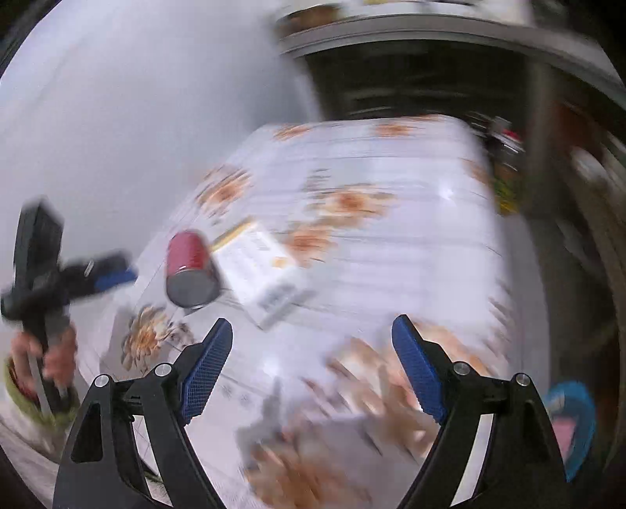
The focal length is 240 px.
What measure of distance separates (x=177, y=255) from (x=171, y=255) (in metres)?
0.014

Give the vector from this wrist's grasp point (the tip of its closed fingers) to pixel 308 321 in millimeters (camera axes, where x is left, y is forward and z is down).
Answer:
(2, 96, 23)

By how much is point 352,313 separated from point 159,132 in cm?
54.7

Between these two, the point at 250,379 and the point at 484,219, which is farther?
the point at 484,219

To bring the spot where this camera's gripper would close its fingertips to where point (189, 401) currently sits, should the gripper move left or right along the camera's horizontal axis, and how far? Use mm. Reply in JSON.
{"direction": "left", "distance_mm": 41}

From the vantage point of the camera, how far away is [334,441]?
0.147 meters

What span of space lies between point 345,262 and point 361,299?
0.165 feet

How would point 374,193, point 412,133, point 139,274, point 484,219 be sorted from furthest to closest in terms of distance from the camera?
point 412,133, point 139,274, point 374,193, point 484,219

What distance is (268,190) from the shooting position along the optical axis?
0.407 meters

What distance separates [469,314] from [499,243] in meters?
0.123

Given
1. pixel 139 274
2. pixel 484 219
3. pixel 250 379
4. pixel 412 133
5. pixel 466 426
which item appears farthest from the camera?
pixel 412 133

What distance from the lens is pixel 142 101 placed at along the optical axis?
0.349m

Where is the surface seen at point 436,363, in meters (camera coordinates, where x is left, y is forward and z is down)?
(-0.046, 0.073, 0.038)

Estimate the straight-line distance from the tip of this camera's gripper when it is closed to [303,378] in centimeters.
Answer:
9.1

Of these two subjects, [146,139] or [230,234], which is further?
[146,139]

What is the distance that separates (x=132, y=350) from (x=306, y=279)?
28.1cm

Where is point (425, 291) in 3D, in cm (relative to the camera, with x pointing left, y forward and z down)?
(-10.7, 20.5, 3.1)

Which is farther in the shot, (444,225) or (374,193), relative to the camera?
(374,193)

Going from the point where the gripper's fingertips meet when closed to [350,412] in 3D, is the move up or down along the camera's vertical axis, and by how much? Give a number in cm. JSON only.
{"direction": "down", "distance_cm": 8.4}

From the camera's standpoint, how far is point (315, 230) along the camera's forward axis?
30.4 cm

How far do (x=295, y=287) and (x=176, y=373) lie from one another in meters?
0.174

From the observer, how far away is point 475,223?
0.233 meters

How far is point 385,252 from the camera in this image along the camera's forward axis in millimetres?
250

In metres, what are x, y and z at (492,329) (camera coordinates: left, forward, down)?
(-0.161, 0.160, 0.063)

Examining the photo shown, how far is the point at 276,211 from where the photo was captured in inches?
14.13

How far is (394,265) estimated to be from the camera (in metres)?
0.236

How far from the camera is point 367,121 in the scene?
0.511 m
